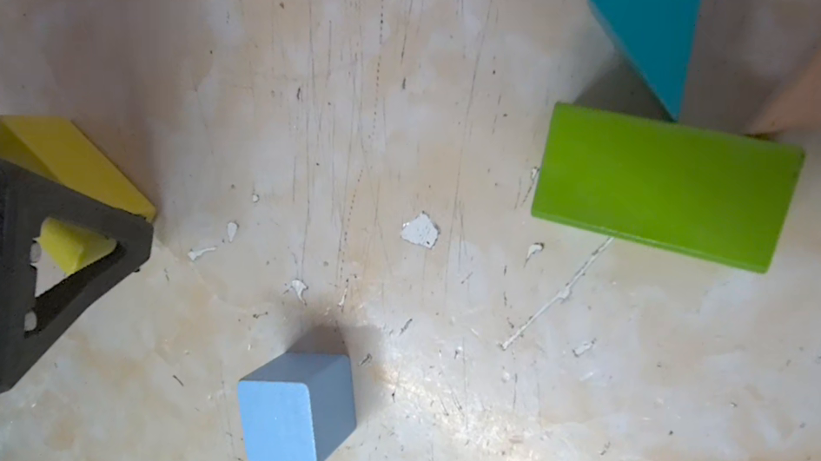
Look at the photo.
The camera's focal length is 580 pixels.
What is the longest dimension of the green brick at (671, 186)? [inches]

2.4 inches

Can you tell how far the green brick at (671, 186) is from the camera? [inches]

5.9 inches

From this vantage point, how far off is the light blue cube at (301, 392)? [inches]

7.9 inches

